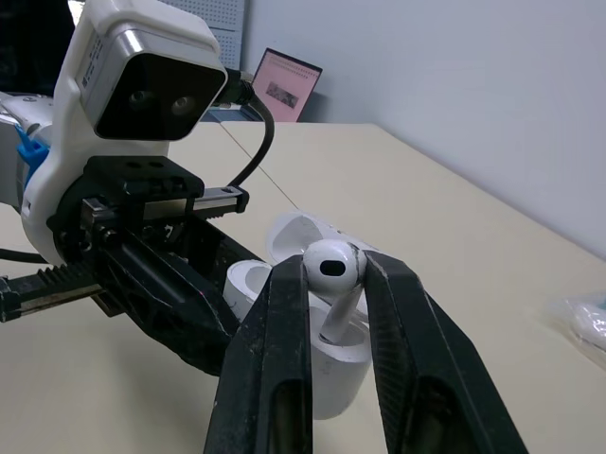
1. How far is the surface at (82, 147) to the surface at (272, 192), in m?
Around 0.358 metres, point to point.
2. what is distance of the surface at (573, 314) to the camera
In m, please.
0.402 metres from the camera.
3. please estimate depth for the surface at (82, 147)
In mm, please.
Around 143 millimetres.
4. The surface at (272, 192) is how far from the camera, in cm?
Estimated at 49.8 centimetres.
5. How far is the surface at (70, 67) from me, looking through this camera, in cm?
Roughly 12.8 centimetres.
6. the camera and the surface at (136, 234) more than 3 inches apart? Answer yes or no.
yes
